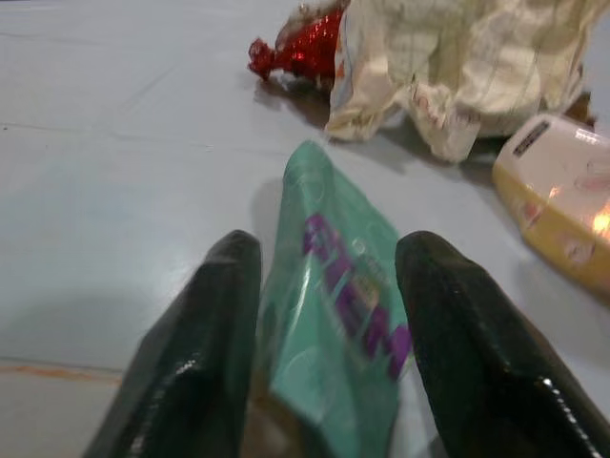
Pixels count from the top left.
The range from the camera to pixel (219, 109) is 8.1 in.
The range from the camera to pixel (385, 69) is 6.8 in.
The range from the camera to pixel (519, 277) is 5.5 in.
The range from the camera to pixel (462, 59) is 7.1 in.
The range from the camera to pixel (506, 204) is 6.6 in.
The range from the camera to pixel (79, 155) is 6.5 in.
